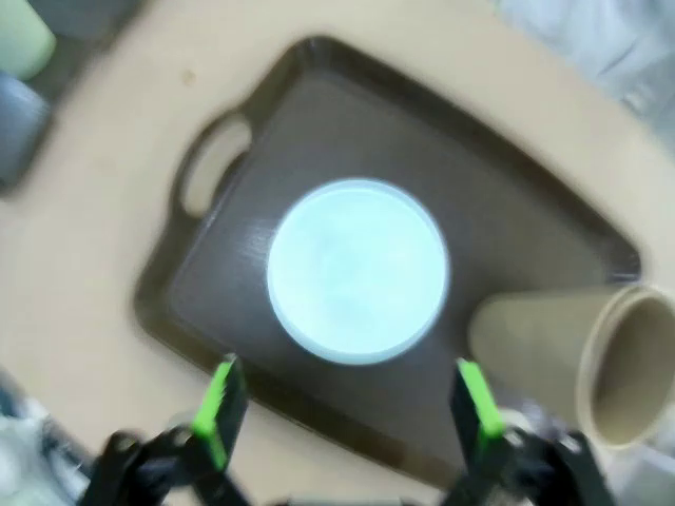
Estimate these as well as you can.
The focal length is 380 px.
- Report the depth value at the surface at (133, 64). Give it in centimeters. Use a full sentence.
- The surface at (133, 64) appears at a camera distance of 29.3 cm.
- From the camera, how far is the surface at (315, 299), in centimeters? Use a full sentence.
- The distance from the camera to the surface at (315, 299) is 23.9 cm.
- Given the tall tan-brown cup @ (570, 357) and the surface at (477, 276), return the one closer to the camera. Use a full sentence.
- Between the tall tan-brown cup @ (570, 357) and the surface at (477, 276), the one more in the foreground is the tall tan-brown cup @ (570, 357).
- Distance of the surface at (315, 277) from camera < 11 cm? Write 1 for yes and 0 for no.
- 0
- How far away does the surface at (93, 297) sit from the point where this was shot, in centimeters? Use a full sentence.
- The camera sees the surface at (93, 297) at a depth of 28.6 cm.
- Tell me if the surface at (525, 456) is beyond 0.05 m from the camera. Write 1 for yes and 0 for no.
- 1
